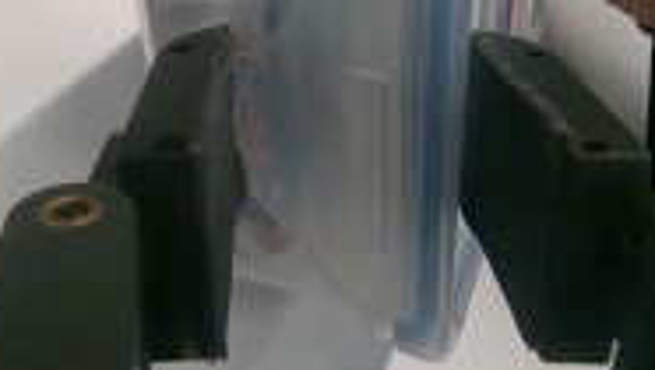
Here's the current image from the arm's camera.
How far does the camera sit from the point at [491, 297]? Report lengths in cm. 20.6 cm
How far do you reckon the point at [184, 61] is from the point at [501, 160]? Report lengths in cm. 4.3 cm
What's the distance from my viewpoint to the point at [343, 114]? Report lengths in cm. 11.1 cm
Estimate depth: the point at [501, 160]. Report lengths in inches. 3.8 in
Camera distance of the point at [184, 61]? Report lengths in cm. 10.1 cm
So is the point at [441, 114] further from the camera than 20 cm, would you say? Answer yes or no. No
